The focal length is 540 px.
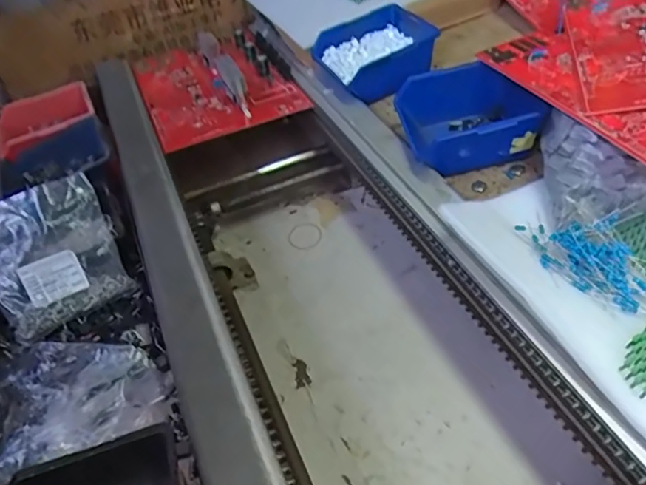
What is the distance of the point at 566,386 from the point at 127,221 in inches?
17.07

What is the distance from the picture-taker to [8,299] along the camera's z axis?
522 millimetres

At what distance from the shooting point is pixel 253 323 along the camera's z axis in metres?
0.595

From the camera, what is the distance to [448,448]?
0.465 meters

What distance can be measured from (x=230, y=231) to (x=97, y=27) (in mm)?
430

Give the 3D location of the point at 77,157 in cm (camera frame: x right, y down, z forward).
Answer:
(-34.1, -11.8, 75.4)

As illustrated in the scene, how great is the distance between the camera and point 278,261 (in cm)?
67.0

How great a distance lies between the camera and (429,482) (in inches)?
17.58

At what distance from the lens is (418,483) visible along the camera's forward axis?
448 millimetres

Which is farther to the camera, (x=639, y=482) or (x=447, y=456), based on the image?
(x=447, y=456)

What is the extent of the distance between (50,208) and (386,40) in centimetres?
47.6

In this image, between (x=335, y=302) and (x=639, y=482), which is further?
(x=335, y=302)

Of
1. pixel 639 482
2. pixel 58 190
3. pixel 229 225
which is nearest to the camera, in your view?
pixel 639 482

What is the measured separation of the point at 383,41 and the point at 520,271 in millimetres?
436

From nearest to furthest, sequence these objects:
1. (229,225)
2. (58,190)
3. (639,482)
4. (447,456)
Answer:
(639,482)
(447,456)
(58,190)
(229,225)

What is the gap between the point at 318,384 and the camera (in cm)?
53.2

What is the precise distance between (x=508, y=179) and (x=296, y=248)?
269 mm

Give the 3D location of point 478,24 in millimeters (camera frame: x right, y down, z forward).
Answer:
(225, -315, 783)

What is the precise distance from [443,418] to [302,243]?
288 mm

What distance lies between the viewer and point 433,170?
1.812 feet

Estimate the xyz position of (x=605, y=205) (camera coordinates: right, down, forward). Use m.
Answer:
(0.236, -0.031, 0.453)

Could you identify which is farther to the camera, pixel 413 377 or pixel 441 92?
pixel 441 92

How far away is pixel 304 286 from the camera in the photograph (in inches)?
24.93
